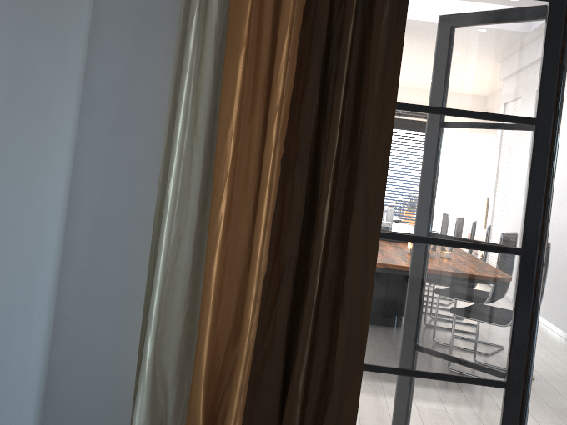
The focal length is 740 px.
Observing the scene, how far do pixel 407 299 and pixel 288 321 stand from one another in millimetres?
565

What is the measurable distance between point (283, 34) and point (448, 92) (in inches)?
28.9

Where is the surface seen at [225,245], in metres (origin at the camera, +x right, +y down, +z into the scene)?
(-0.20, 0.12, 2.63)

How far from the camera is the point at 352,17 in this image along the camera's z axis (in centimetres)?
252

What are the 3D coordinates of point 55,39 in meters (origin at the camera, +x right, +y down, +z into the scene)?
(-0.75, -0.57, 2.42)

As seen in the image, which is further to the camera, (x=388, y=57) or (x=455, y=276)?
(x=455, y=276)

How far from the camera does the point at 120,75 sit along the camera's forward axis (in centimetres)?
273

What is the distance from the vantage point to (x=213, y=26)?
2.63 m

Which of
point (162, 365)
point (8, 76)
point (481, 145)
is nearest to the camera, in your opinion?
point (8, 76)

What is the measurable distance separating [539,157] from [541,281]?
48cm

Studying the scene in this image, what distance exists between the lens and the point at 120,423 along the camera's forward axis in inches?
110

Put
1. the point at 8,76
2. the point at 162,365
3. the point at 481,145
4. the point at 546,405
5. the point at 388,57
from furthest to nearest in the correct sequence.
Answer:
1. the point at 546,405
2. the point at 481,145
3. the point at 162,365
4. the point at 388,57
5. the point at 8,76

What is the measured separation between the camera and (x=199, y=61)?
265cm

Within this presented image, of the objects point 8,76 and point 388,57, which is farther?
point 388,57

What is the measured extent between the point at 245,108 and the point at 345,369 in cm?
97

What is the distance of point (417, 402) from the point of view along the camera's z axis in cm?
294

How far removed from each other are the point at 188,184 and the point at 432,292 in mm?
1046

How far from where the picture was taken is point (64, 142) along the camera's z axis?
2635mm

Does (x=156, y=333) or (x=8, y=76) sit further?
(x=156, y=333)

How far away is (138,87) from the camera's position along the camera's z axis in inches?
107

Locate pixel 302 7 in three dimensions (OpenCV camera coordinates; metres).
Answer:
(0.07, -0.74, 2.62)

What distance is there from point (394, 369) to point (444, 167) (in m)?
0.81

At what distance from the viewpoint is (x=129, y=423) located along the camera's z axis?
9.14ft
